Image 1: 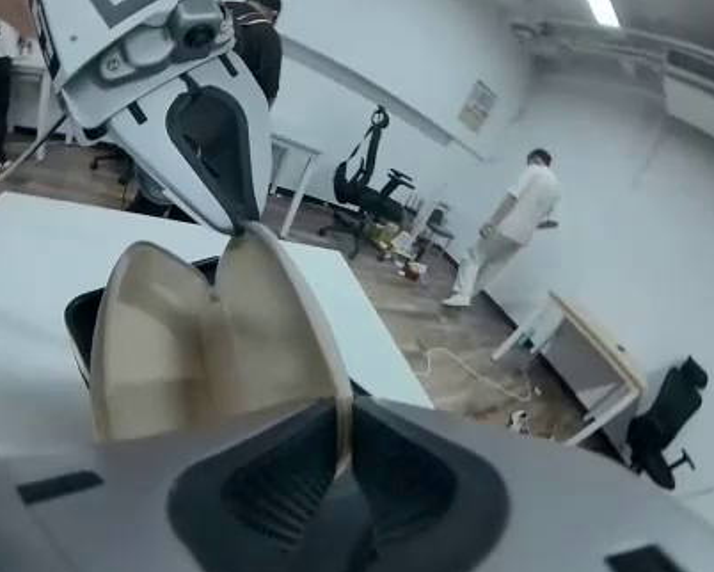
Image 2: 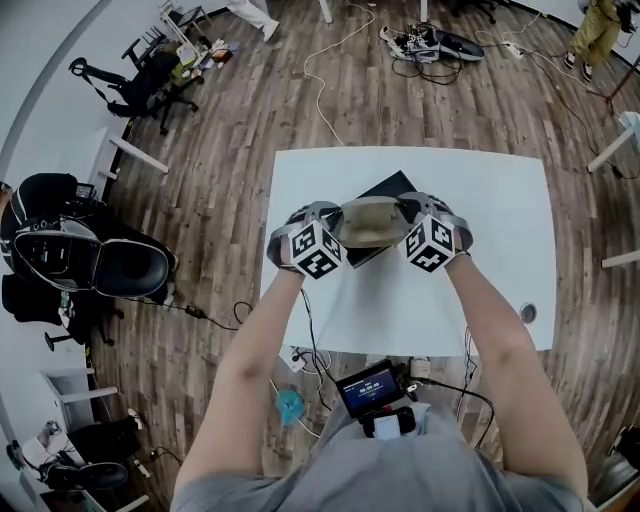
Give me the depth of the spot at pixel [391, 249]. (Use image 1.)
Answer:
It's about 2.96 m away.
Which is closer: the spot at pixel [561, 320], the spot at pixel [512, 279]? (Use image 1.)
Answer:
The spot at pixel [561, 320], by the look of it.
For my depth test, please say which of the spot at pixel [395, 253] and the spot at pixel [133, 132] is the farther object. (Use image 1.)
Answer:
The spot at pixel [395, 253], it's more distant.
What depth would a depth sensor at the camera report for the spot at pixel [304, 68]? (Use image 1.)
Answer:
The camera is 1.97 m from the spot at pixel [304, 68].
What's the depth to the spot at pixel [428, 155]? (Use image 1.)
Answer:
It's about 3.03 m away.
